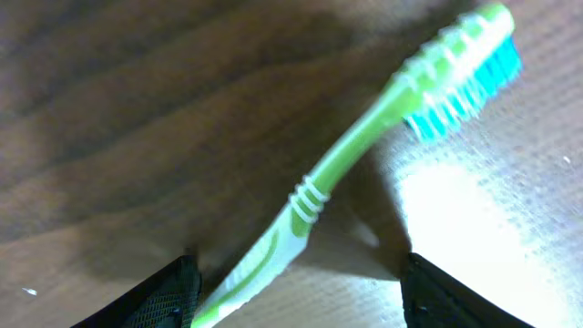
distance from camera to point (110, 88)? 0.077 metres.
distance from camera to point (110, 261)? 0.096 metres.
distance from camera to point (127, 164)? 0.084 metres.
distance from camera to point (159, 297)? 0.071 metres.
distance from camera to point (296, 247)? 0.093 metres.
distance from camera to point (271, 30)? 0.072 metres.
